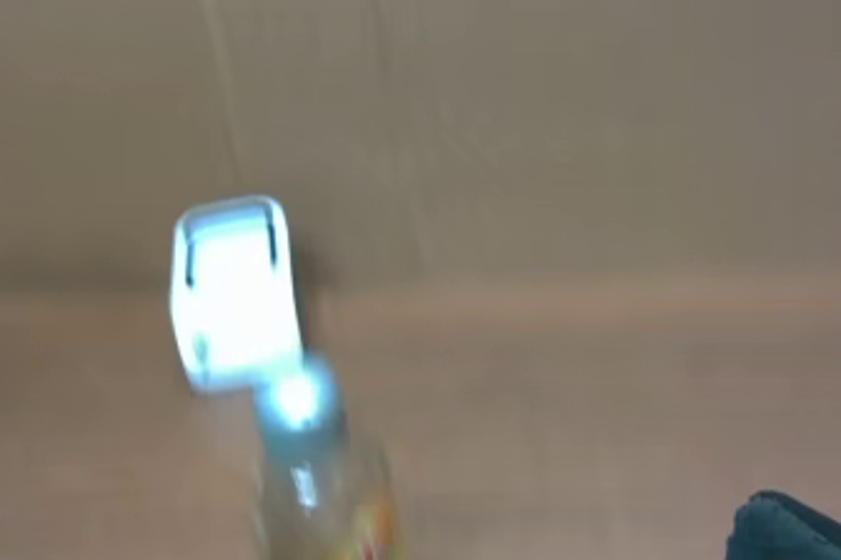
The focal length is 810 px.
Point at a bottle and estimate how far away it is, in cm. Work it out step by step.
Location: (326, 513)
Edges: (261, 544), (393, 515)
Size in the image = √((393 − 261)² + (544 − 515)²) = 135 px
True size ≈ 5.0 cm
Depth = focal length × true size ÷ size in the image = 810 × 5.0 ÷ 135 = 30.0 cm
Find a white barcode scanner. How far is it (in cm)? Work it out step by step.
Location: (236, 323)
Edges: (172, 301), (291, 287)
Size in the image = √((291 − 172)² + (301 − 287)²) = 120 px
True size ≈ 8.9 cm
Depth = focal length × true size ÷ size in the image = 810 × 8.9 ÷ 120 = 60.1 cm
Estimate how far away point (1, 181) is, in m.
0.80
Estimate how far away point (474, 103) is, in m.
0.62
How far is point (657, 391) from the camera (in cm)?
50.6
